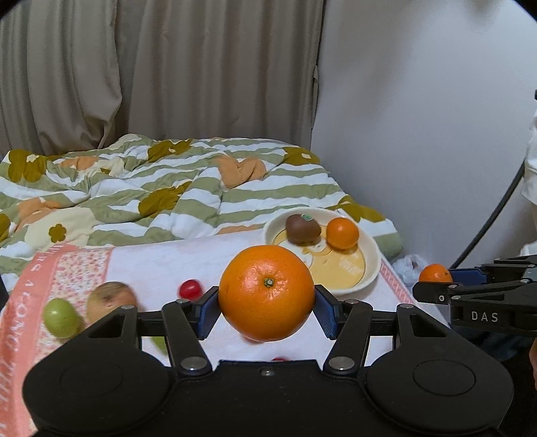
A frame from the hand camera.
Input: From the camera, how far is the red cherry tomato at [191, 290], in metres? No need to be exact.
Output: 0.32 metres.
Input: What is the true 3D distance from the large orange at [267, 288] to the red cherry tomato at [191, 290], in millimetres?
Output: 223 millimetres.
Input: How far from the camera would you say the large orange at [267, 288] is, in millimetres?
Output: 123 millimetres.
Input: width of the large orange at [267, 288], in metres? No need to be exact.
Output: 0.05 metres.
